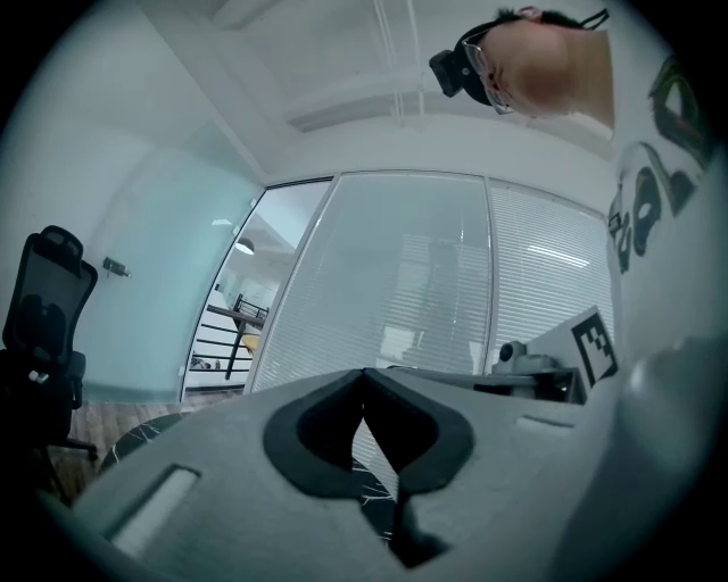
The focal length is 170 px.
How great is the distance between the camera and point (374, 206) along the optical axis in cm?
104.8

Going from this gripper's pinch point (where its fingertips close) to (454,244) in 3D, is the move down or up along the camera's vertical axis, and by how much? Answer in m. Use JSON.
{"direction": "up", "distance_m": 0.264}

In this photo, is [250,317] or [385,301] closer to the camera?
[385,301]

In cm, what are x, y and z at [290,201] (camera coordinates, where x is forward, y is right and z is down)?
(170.6, -78.5, -92.6)

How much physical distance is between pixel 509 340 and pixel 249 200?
232.6cm

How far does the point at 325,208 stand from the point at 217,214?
1066mm

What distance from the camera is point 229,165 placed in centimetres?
117.0

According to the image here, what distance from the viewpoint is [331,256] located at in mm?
1002

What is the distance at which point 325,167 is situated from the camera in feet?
4.41

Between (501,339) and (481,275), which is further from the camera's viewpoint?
(481,275)

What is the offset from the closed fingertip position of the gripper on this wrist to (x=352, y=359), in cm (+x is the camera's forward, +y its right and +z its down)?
(64.4, -5.4, 28.8)

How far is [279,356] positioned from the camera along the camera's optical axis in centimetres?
86.3

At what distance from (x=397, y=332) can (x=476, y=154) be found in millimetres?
1430

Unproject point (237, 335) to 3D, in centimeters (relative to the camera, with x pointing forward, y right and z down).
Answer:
(184.8, -157.2, 63.3)

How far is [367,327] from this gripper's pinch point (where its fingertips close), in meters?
0.69

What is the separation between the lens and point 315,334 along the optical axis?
0.85 m

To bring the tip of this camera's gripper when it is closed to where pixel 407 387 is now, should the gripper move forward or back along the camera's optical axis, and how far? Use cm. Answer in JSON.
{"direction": "back", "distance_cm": 3.0}

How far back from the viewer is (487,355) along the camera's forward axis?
59.9 cm

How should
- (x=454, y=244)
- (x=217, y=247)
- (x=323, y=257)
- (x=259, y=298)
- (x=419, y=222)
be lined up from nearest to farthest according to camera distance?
(x=454, y=244) < (x=419, y=222) < (x=323, y=257) < (x=217, y=247) < (x=259, y=298)

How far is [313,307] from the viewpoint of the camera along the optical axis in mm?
911

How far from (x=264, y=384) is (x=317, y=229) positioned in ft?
3.37

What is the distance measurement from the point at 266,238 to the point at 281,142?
4.313 feet

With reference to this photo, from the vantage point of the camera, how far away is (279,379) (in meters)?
0.81

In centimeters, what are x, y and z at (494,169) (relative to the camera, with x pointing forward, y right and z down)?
(88.8, 92.1, -81.0)

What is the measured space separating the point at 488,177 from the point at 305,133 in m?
2.43

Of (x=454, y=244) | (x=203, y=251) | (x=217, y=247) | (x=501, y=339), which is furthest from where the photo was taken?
(x=217, y=247)

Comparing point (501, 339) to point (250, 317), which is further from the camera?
point (250, 317)
